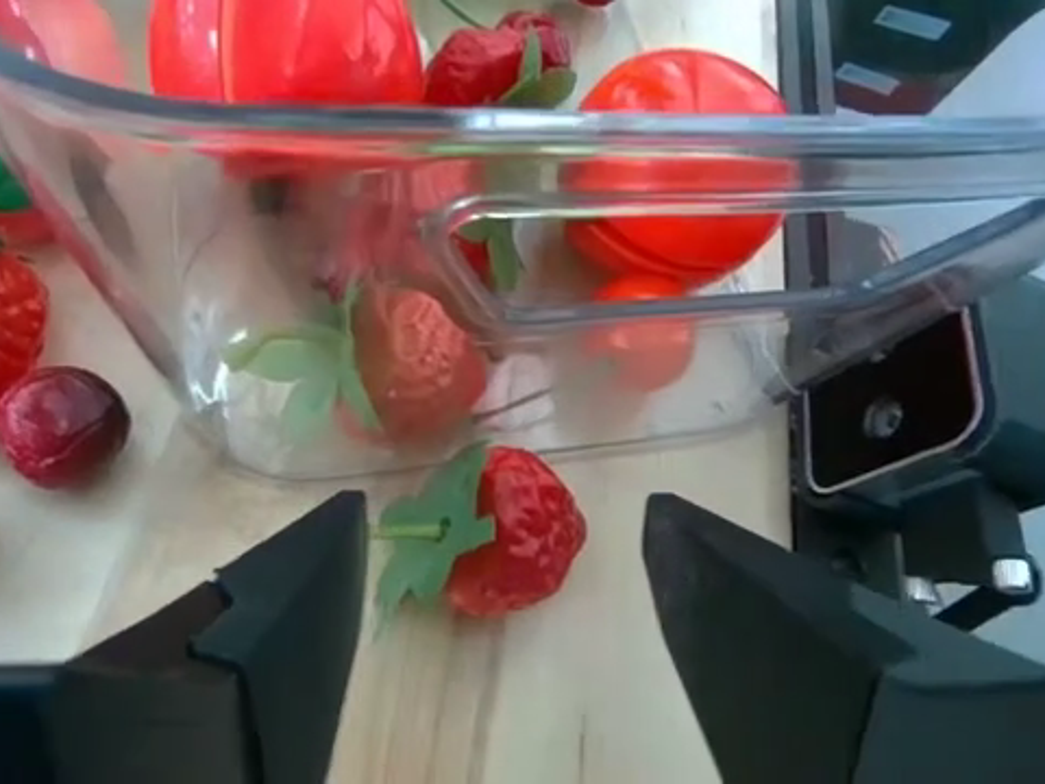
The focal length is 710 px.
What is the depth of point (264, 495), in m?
0.146
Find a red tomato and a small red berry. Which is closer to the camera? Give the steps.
Red tomato: at (691, 249), depth ~ 15.4 cm
Small red berry: at (62, 421), depth ~ 12.7 cm
Compare the depths: 12.7 < 15.4
Answer: small red berry
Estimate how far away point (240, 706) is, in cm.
5.8
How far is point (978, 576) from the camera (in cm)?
12.9
